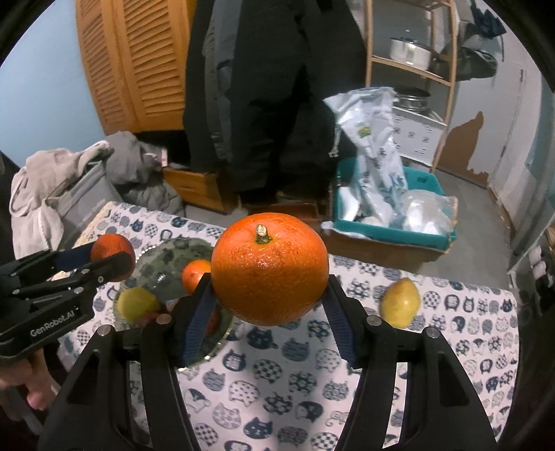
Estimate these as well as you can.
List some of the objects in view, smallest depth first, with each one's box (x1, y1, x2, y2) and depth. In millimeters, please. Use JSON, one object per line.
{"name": "yellow pear", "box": [380, 278, 420, 329], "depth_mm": 261}
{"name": "yellow pear", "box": [117, 287, 161, 323], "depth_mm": 288}
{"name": "black jacket", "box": [184, 0, 366, 192], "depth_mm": 380}
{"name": "grey cloth", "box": [203, 0, 242, 162], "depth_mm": 383}
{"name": "glass plate", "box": [114, 237, 234, 367], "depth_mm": 399}
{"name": "white plastic bag", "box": [324, 87, 408, 227], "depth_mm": 407}
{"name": "white plastic bag", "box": [400, 189, 458, 236], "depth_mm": 445}
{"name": "cardboard box", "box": [320, 230, 448, 273], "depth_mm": 494}
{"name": "metal cooking pot", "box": [394, 87, 430, 113], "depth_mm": 527}
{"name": "teal plastic basket", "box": [333, 158, 457, 251], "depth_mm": 578}
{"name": "grey cloth", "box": [106, 131, 185, 216], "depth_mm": 714}

